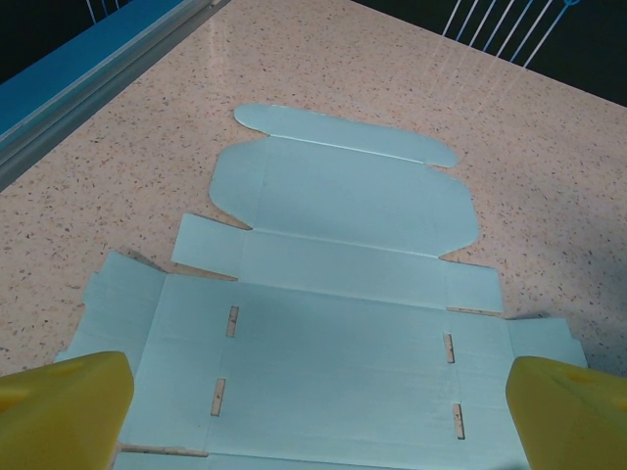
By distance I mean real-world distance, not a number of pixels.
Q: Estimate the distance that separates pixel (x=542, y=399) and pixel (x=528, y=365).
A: The real-world distance between pixel (x=542, y=399) and pixel (x=528, y=365) is approximately 0.7 centimetres.
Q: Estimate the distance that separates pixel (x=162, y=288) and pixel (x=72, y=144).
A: The real-world distance between pixel (x=162, y=288) and pixel (x=72, y=144) is approximately 14.6 centimetres.
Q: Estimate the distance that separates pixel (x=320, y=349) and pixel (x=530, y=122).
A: The real-world distance between pixel (x=320, y=349) and pixel (x=530, y=122) is approximately 35.4 centimetres.
